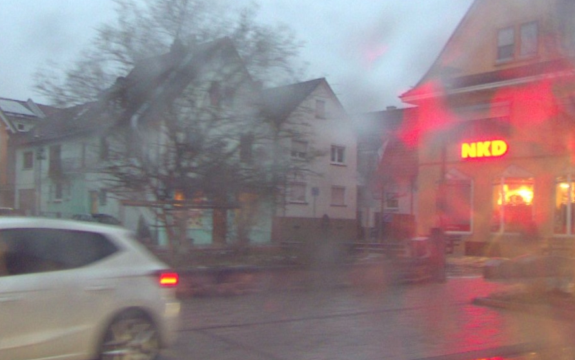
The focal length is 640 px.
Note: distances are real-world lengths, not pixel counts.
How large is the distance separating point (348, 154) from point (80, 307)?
38757mm

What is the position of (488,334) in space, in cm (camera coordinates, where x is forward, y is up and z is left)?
(881, -194, -256)

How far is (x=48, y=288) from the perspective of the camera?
5201 millimetres

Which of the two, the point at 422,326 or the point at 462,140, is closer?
the point at 422,326

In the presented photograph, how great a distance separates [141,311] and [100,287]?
481 millimetres

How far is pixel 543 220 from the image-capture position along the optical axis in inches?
1117

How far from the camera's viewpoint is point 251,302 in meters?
11.5

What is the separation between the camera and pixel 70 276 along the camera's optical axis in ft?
17.7

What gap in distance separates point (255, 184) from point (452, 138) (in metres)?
16.8

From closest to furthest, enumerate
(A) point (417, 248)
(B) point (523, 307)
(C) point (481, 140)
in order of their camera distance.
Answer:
1. (B) point (523, 307)
2. (A) point (417, 248)
3. (C) point (481, 140)

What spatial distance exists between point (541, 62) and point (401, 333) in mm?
5804

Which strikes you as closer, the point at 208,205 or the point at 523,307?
the point at 523,307

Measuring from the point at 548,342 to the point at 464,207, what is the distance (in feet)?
73.1

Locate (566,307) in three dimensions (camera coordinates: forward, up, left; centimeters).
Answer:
(1075, -191, -425)

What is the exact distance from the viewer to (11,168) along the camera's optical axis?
148ft

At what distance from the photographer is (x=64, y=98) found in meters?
12.7

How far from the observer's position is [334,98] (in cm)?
4234

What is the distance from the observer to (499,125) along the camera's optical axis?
36142 millimetres

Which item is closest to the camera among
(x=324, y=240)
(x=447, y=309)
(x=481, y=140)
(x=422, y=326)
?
(x=422, y=326)

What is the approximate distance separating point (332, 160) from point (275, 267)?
30466mm

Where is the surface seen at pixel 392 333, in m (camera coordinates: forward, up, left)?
(8.61, -1.93, -1.32)

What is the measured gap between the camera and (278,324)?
870cm
